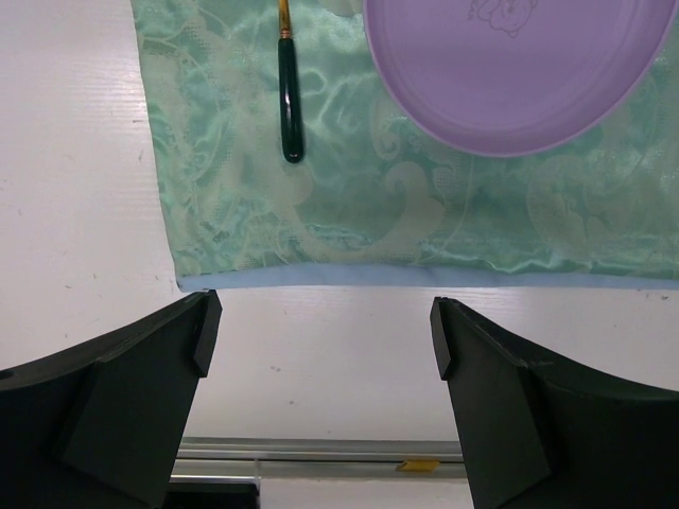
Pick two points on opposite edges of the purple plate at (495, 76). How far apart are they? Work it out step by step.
Physical size ≈ 17.3 cm
Opposite edges: (383, 77), (641, 77)
Size in the image = 641 - 383 = 258 px
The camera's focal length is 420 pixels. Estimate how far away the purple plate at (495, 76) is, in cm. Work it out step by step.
Distance from the camera = focal length × physical size / size in the image = 420 × 17.3 / 258 = 28.2 cm
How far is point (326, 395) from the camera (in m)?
0.394
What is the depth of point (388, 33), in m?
0.281
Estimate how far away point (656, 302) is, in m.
0.366
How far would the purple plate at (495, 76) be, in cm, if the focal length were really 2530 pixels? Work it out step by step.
Distance from the camera = focal length × physical size / size in the image = 2530 × 17.3 / 258 = 169.6 cm
